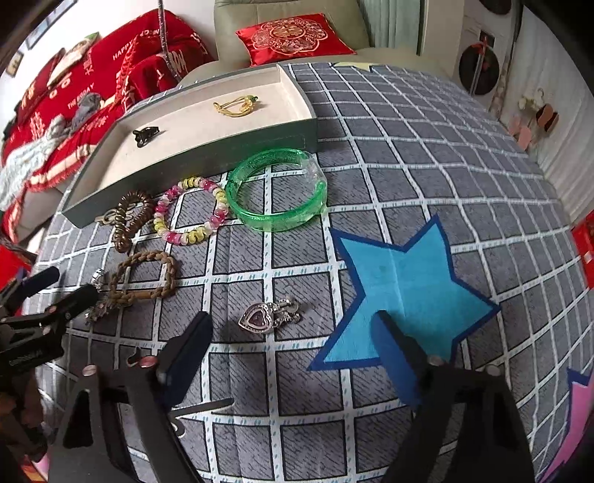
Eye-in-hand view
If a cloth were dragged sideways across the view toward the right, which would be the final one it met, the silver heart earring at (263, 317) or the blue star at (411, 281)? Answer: the blue star
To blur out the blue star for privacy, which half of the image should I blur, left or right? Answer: right
